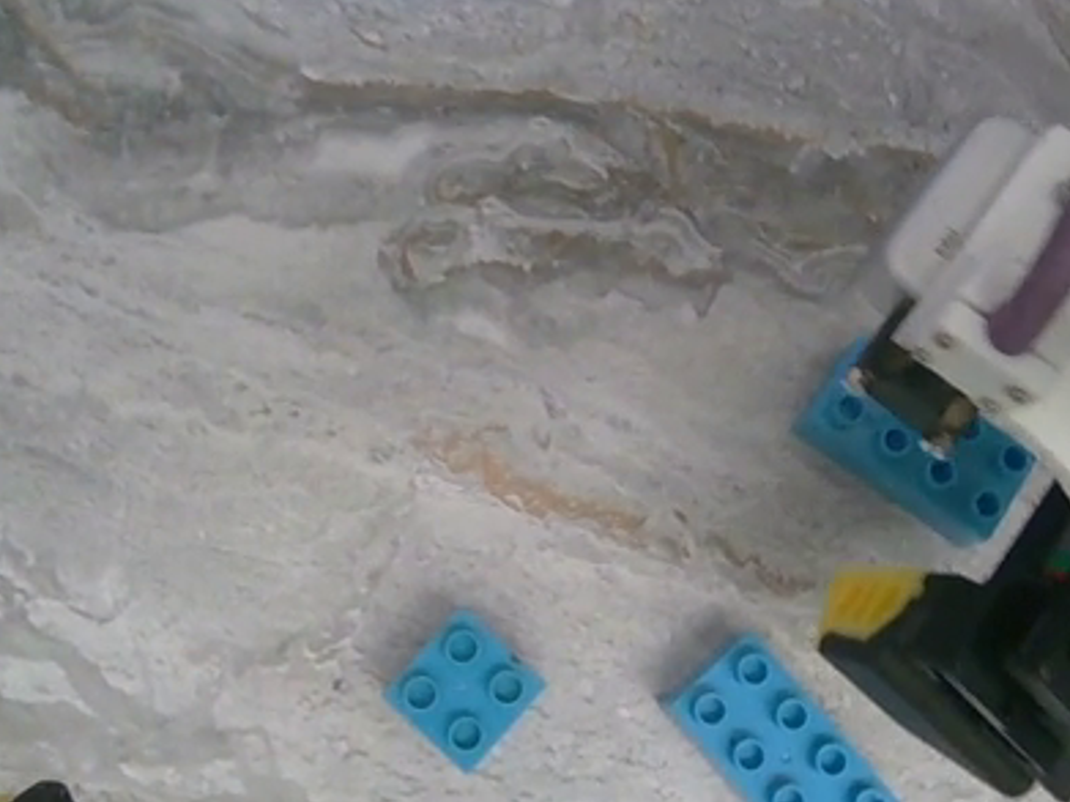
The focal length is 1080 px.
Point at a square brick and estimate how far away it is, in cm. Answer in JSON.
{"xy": [466, 691], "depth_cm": 28.8}
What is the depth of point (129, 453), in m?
0.309
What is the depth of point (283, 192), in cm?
32.7
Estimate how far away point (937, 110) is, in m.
0.355
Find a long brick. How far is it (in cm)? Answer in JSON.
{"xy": [781, 756], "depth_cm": 29.4}
